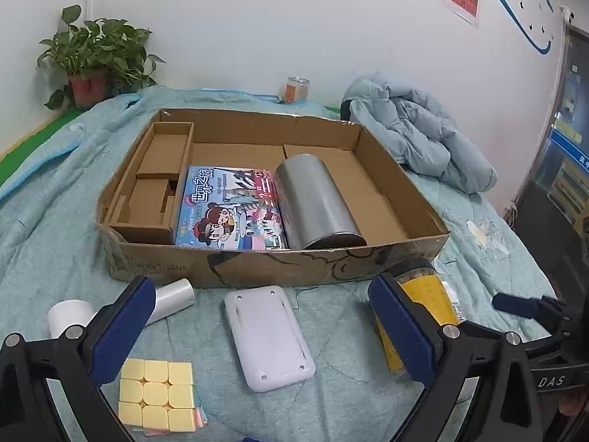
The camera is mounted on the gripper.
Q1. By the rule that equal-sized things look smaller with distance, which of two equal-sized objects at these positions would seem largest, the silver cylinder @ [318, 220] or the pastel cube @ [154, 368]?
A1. the pastel cube

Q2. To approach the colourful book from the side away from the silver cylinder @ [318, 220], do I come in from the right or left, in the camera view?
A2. left

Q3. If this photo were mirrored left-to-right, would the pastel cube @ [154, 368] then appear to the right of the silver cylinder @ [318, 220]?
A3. yes

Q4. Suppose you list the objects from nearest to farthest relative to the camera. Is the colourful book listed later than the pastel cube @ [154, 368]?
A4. yes

